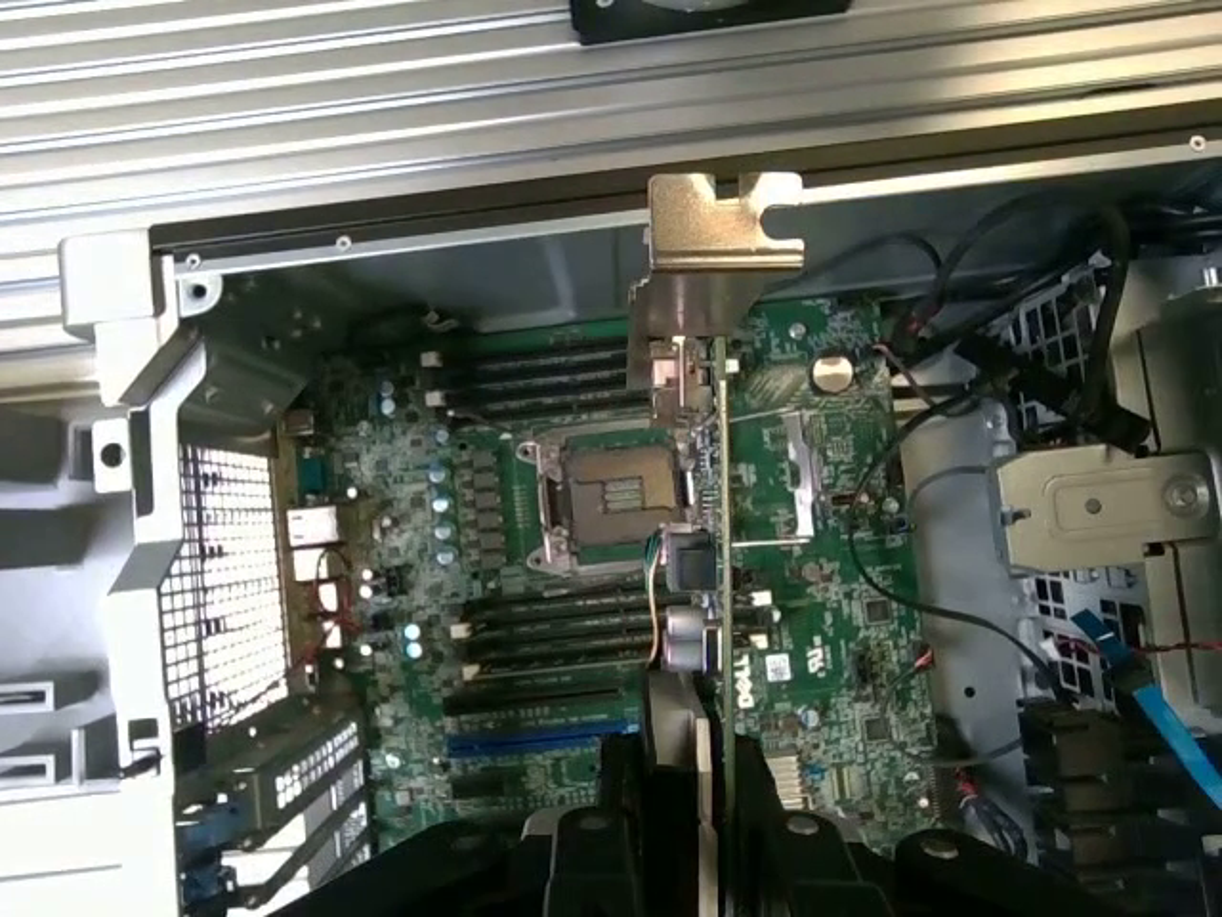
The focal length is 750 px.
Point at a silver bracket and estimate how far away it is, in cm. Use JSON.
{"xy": [1075, 507], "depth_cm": 29.6}
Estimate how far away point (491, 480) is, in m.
0.381
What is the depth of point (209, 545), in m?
0.286
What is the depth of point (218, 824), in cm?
25.9
